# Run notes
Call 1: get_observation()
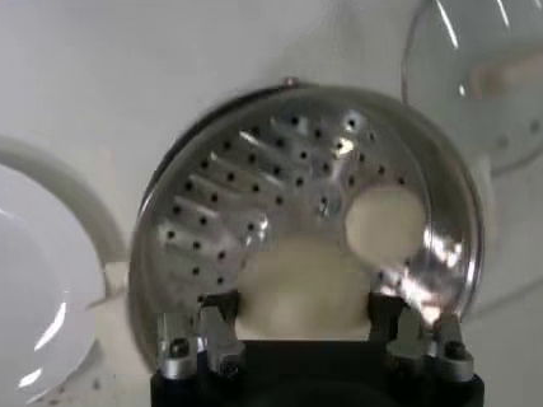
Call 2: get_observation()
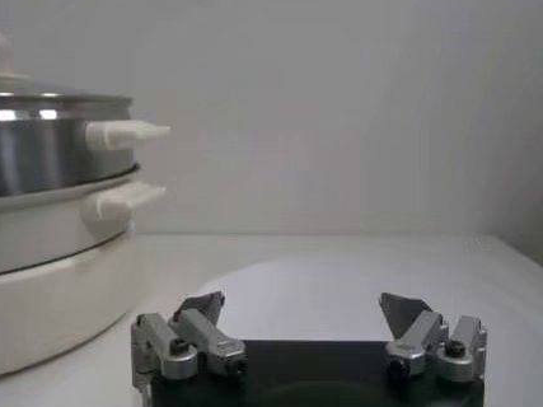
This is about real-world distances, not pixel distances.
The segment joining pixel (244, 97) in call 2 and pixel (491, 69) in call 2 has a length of 0.383 m.
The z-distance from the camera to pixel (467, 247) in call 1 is 0.369 m.
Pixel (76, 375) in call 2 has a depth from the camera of 0.340 m.
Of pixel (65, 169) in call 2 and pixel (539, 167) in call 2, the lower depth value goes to pixel (65, 169) in call 2.
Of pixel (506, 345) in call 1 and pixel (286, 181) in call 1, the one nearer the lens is pixel (286, 181) in call 1.
